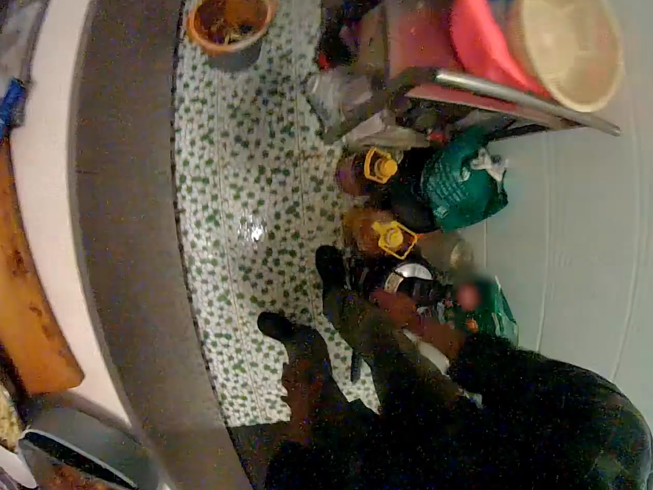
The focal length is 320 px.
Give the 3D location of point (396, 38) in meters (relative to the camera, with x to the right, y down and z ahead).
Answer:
(0.188, -0.593, 0.767)

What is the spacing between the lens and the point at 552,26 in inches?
14.17

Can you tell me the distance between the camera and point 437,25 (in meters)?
0.685

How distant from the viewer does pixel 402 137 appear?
909mm

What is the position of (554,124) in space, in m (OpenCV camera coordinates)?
(0.572, -0.307, 0.621)

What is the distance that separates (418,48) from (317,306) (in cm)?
93.3

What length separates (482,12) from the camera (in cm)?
35.1

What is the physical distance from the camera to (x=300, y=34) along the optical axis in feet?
3.389

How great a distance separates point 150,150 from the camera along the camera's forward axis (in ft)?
2.969

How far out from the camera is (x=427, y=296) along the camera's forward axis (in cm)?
103.1

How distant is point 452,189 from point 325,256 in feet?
1.698

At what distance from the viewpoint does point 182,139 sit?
99.5 centimetres

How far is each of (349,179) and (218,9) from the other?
0.797 meters

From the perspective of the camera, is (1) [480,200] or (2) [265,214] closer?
(1) [480,200]

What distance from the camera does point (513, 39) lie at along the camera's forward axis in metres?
0.347

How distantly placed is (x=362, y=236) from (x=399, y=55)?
63.1cm

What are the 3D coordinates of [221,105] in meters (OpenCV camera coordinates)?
(-0.380, -0.482, 1.009)

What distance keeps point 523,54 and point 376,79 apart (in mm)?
527

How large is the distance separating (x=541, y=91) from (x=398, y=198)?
73.0 centimetres

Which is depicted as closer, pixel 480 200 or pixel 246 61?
pixel 480 200
